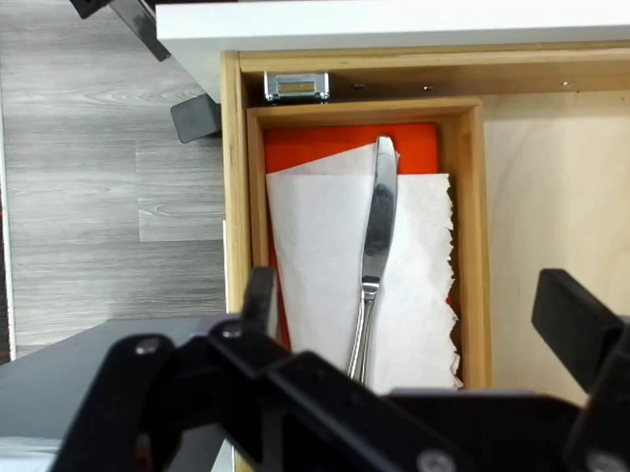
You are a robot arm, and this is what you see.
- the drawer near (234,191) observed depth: 30.5 cm
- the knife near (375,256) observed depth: 36.7 cm
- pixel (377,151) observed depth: 35.8 cm
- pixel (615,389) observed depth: 8.8 cm
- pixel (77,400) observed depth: 56.9 cm
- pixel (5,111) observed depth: 114.8 cm
